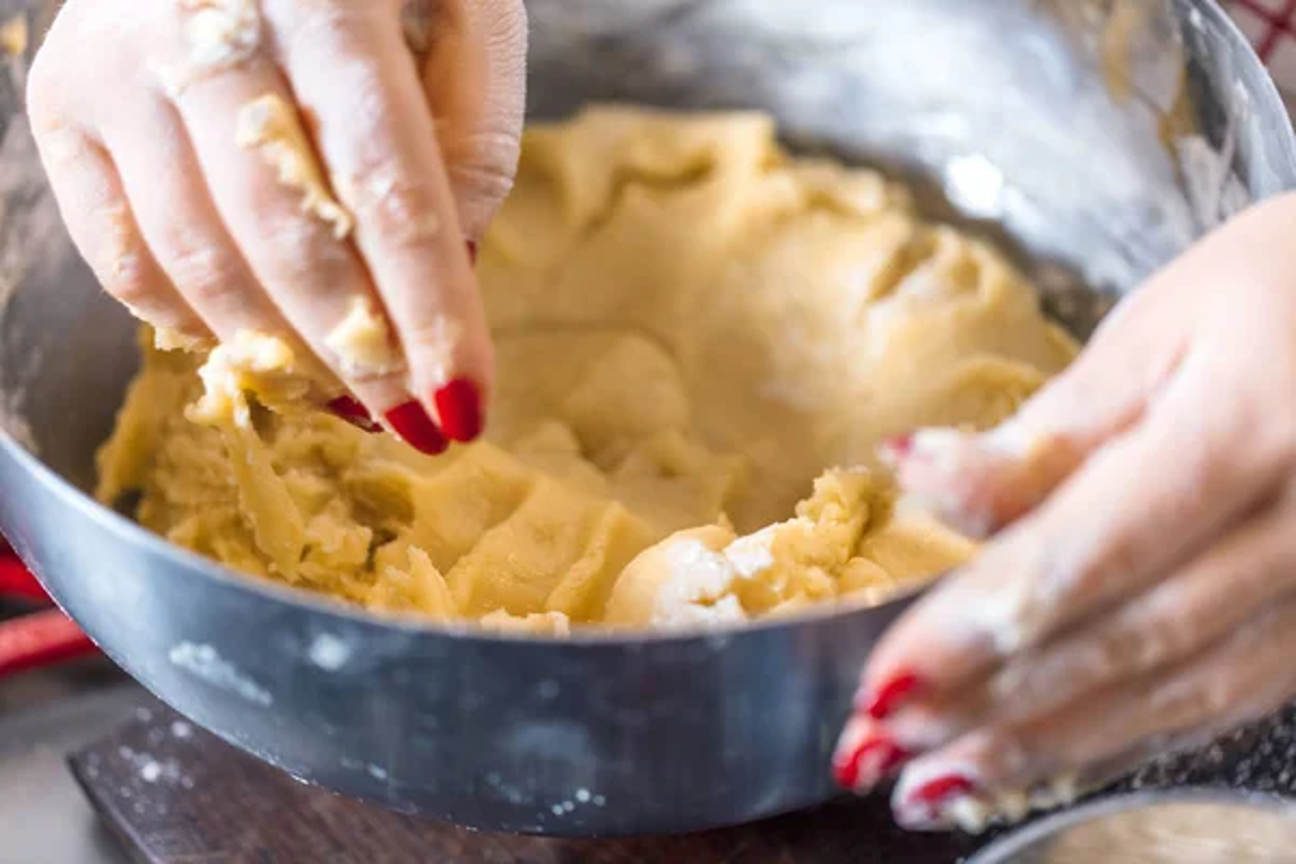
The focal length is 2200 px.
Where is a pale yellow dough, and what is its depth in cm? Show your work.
Location: (627, 402)
Edge pixels: (109, 497), (1033, 299)
Size in pixels = √((1033 − 109)² + (497 − 299)²) = 945 px
True size ≈ 19.0 cm
Depth = focal length × true size ÷ size in pixels = 2200 × 19.0 ÷ 945 = 44.2 cm
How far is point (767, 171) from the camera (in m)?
0.482
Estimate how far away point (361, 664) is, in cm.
28.5
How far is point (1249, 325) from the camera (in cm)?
27.4
